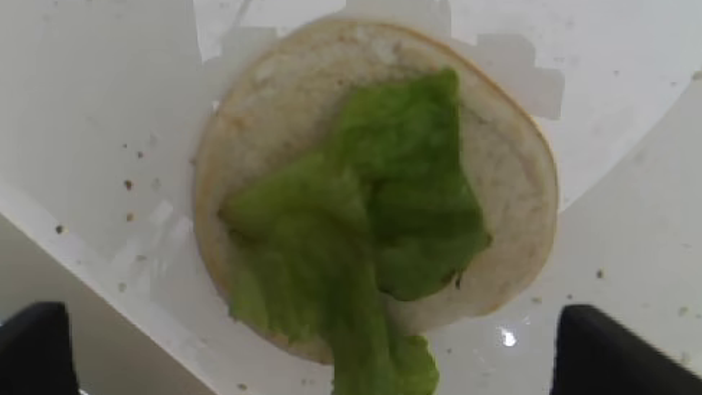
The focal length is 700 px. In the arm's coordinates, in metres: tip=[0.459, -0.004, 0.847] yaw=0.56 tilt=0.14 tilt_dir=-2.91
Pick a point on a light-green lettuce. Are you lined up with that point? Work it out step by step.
Light-green lettuce: pixel (353, 215)
Spot straight below the gripper: (337, 254)
Error right in the picture ≈ 0.004 m
Error up in the picture ≈ 0.010 m
Picture right, in the arm's axes = (cos(yaw), sin(yaw)) = (cos(0.56), sin(0.56)) = (0.847, 0.531)
Picture up, in the arm's axes = (-sin(yaw), cos(yaw)) = (-0.531, 0.847)
Move = error right × picture right + error up × picture up = 0.004 × (0.847, 0.531) + 0.010 × (-0.531, 0.847) = (-0.002, 0.011) m
Target = tip + move = (0.459, -0.004) + (-0.002, 0.011) = (0.457, 0.007) m
Length of the move = √((-0.002)² + 0.011²) = 0.011 m
Lined up (within 0.02 m)? 0.011 < 0.02, so yes
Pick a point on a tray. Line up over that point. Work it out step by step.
Tray: pixel (54, 28)
Spot straight below the gripper: (337, 254)
Error right in the picture ≈ -0.076 m
Error up in the picture ≈ 0.044 m
Picture right, in the arm's axes = (cos(yaw), sin(yaw)) = (cos(0.56), sin(0.56)) = (0.847, 0.531)
Picture up, in the arm's axes = (-sin(yaw), cos(yaw)) = (-0.531, 0.847)
Move = error right × picture right + error up × picture up = -0.076 × (0.847, 0.531) + 0.044 × (-0.531, 0.847) = (-0.088, -0.003) m
Target = tip + move = (0.459, -0.004) + (-0.088, -0.003) = (0.371, -0.007) m
Length of the move = √((-0.088)² + (-0.003)²) = 0.088 m
Lined up before moving (within 0.02 m)? 0.088 ≥ 0.02, so no
